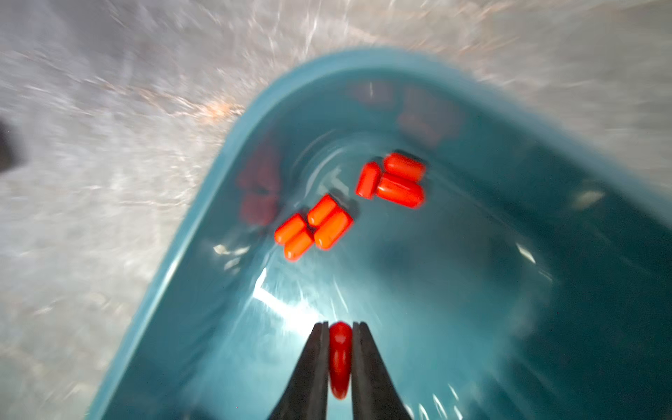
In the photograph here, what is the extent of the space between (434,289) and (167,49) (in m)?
0.20

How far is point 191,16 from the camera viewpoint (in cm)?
13.5

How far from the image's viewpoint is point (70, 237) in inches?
5.99

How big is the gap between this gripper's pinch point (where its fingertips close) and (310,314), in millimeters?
46

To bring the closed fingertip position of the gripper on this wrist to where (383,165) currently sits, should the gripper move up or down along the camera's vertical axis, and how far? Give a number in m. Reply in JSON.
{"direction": "up", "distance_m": 0.071}

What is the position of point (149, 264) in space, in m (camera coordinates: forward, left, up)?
(0.148, 0.118, -0.035)

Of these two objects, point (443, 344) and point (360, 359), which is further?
point (443, 344)

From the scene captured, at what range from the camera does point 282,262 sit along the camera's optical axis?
0.14 m

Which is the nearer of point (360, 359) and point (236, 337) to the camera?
point (360, 359)

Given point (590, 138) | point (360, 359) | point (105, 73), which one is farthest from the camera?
point (105, 73)

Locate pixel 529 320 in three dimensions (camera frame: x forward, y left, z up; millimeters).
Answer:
(123, -101, -56)

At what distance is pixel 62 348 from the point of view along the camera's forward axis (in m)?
0.16

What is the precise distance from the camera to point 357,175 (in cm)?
13.0

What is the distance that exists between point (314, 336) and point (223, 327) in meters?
0.08

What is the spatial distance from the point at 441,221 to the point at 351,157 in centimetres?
5.8

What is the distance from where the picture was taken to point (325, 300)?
0.446 feet

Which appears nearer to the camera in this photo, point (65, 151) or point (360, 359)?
point (360, 359)

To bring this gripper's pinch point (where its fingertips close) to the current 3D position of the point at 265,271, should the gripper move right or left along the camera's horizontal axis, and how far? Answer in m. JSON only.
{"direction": "left", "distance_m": 0.042}

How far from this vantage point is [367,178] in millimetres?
123

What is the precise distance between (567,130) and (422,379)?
0.479 feet

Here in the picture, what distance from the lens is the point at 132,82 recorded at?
0.464 ft

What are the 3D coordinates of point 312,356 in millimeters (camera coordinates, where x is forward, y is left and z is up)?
(77, 8, -46)

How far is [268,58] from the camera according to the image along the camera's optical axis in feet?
0.43

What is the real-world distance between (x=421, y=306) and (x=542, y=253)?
2.58 inches

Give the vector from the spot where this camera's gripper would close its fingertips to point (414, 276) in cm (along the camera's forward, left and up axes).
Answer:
(3.5, -4.2, 1.4)

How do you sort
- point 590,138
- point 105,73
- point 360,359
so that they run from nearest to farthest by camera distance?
point 360,359, point 590,138, point 105,73

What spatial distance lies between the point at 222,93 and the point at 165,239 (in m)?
0.09
